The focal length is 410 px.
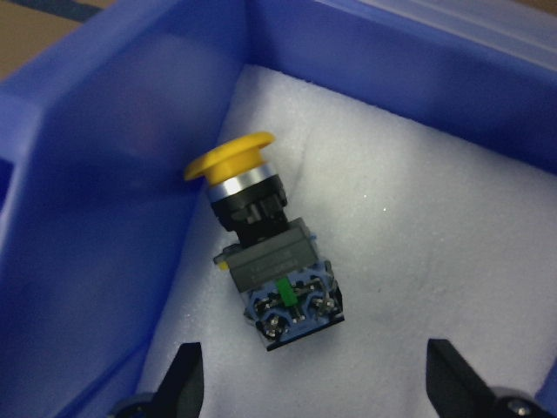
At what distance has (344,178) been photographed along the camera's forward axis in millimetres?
195

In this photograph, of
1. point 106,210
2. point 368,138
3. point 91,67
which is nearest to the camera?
point 91,67

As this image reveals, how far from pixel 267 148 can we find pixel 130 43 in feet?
0.314

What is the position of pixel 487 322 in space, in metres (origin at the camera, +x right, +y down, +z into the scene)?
(0.099, 0.055, 0.199)

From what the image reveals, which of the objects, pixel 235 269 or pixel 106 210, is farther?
pixel 235 269

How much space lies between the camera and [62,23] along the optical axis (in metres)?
0.203

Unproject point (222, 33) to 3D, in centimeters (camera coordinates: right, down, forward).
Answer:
(-2.5, -6.8, 15.8)

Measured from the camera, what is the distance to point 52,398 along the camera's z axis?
134 millimetres

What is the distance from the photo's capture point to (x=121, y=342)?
0.171 metres

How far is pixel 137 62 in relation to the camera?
4.45 inches

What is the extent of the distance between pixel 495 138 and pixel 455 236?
0.159 feet

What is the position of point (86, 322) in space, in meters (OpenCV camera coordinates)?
(-0.068, 0.038, 0.138)

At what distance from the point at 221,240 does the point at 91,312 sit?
75 millimetres

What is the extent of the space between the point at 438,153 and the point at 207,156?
0.108 meters

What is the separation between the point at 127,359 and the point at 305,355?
0.084 meters

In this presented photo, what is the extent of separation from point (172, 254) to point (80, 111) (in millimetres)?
106

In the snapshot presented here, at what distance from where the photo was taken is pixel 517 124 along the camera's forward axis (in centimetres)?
16.8

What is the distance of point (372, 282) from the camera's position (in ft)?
0.659

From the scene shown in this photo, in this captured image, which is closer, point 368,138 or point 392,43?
point 392,43

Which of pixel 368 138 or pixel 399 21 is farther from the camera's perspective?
pixel 368 138

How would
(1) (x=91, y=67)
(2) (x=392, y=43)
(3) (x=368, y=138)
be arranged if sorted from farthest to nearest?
(3) (x=368, y=138)
(2) (x=392, y=43)
(1) (x=91, y=67)

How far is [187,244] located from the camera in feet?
0.667

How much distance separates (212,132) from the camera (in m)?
0.188
